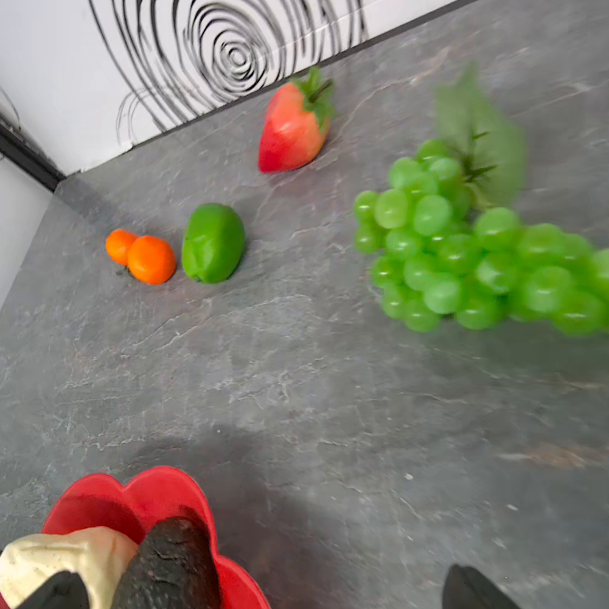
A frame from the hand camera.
If a depth image from this camera shows near things brighter, would the avocado appear brighter than the red strawberry at column 298, row 118? Answer: yes
Which way, left or right, would the avocado travel in the picture if someone kicked it straight away from the red strawberry at column 298, row 118? Answer: left
If you read the image row by row starting at the top edge, which of the red strawberry at column 298, row 118 or the avocado comes up first? Answer: the red strawberry
If the red strawberry at column 298, row 118 tows the avocado behind it, which way is the pair heading in the image, right or left? Answer: right
In a camera coordinate system whose z axis points into the scene, would the red strawberry at column 298, row 118 sit at a higher z than the avocado? Answer: yes
